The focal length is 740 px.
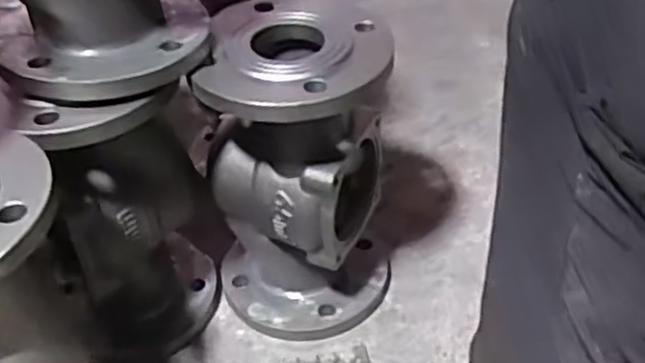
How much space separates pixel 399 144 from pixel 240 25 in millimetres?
405

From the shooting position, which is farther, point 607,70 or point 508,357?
point 508,357

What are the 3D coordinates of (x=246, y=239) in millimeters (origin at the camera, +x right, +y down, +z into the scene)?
(-78, 59, 759)

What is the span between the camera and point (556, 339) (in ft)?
1.625

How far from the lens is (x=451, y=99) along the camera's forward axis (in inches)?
42.38

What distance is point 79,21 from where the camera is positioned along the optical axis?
563 mm

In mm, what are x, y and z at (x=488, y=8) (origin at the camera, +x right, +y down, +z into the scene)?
(293, -304, 1308)

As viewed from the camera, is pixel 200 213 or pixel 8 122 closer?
pixel 8 122

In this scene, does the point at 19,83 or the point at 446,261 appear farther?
the point at 446,261

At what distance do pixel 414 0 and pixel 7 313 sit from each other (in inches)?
43.48

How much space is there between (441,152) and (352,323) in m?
0.323

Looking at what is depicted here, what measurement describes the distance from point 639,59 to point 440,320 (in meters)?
0.467

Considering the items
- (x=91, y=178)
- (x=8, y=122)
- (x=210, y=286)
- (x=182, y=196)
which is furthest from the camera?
(x=210, y=286)

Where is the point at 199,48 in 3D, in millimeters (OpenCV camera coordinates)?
(-97, -105, 586)

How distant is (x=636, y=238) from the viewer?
1.323ft

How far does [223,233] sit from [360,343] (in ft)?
0.647

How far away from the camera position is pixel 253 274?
80.2 cm

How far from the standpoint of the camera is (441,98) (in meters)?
1.073

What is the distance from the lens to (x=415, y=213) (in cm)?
90.2

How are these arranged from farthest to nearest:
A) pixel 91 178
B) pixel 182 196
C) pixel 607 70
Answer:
pixel 182 196
pixel 91 178
pixel 607 70

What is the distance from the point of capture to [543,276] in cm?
47.8

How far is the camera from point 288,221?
2.216 feet

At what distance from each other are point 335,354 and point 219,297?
147 millimetres
